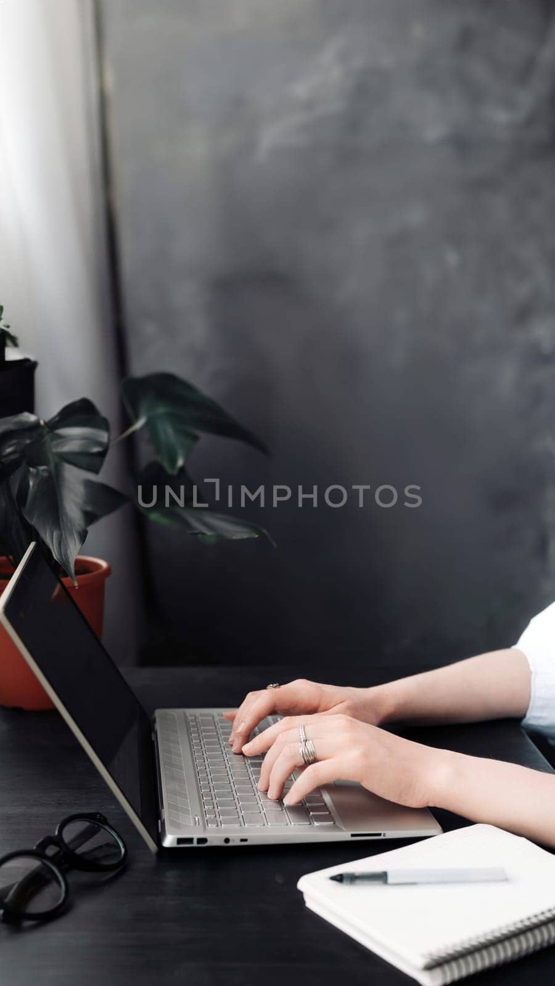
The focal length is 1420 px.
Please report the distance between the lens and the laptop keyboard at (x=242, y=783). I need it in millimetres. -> 1265mm.
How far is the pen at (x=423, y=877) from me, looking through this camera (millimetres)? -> 1079mm.
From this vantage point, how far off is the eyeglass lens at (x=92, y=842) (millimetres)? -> 1164mm.
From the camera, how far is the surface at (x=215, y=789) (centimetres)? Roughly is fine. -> 125cm.
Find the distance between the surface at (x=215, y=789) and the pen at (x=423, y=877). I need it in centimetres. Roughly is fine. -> 24cm.
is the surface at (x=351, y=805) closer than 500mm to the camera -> No.
